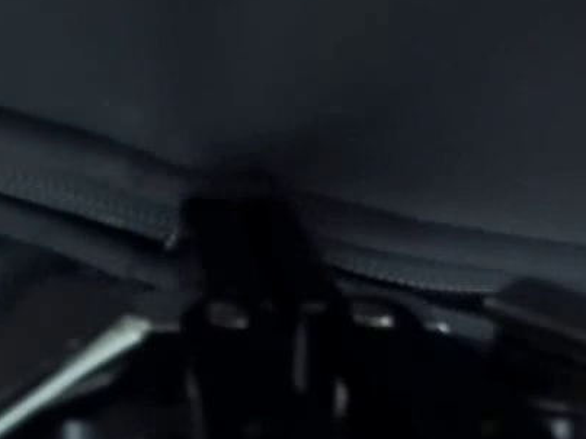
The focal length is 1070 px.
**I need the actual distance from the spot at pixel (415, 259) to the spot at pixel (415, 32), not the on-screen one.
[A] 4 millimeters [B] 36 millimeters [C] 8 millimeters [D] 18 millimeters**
[B] 36 millimeters

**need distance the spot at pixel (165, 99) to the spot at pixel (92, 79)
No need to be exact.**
12 millimeters

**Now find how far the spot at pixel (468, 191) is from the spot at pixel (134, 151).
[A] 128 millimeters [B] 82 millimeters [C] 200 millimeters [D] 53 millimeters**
[D] 53 millimeters

